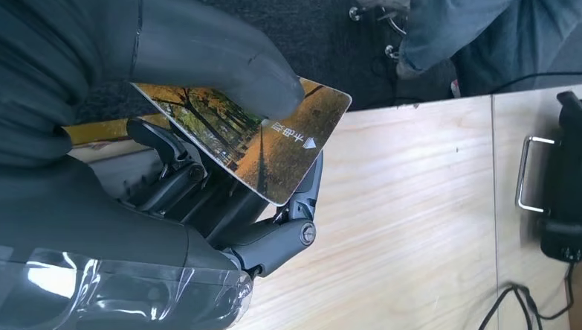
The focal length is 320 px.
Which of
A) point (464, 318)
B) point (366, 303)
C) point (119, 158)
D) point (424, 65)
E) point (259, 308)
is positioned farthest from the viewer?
point (424, 65)

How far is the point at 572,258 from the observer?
34.9 cm

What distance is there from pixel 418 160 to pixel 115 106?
0.822 metres

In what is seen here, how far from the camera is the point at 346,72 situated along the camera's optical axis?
3.818ft

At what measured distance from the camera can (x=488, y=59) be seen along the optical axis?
0.914m

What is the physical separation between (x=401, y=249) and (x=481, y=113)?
0.170 meters

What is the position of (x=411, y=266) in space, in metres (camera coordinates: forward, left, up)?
(0.296, -0.112, -0.094)

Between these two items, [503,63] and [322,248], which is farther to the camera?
[503,63]

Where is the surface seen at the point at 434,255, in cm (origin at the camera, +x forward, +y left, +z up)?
(31.1, -14.0, -8.9)

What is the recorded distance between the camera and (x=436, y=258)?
31.3cm

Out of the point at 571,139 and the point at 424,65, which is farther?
the point at 424,65

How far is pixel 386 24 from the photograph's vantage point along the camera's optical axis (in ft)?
4.038

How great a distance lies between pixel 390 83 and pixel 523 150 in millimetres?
949

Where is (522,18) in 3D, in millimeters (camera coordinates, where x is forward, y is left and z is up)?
(858, -627, 396)

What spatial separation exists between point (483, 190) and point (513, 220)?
7.8 cm

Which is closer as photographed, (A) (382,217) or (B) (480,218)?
(A) (382,217)

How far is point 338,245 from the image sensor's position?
253mm

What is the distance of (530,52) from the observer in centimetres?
87.8

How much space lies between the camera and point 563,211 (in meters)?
0.357

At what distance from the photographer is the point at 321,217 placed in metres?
0.243

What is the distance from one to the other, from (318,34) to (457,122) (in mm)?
885

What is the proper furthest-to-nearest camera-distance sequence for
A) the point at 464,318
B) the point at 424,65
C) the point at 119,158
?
the point at 424,65 > the point at 464,318 > the point at 119,158
